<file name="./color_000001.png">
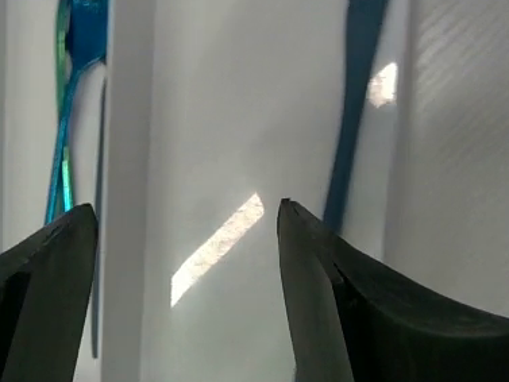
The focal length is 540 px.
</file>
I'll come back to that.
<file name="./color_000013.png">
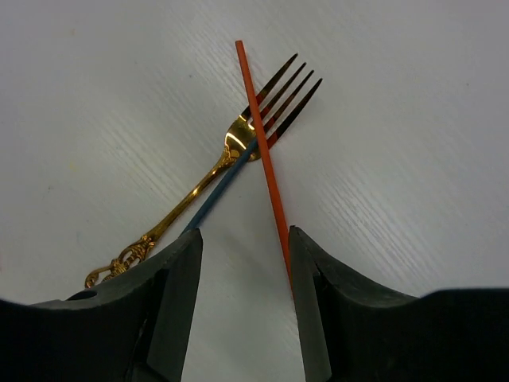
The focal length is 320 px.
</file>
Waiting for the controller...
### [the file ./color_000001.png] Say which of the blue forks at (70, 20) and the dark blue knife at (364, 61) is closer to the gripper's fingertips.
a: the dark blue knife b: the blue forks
a

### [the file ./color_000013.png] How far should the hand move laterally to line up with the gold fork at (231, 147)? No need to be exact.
Left 9 millimeters.

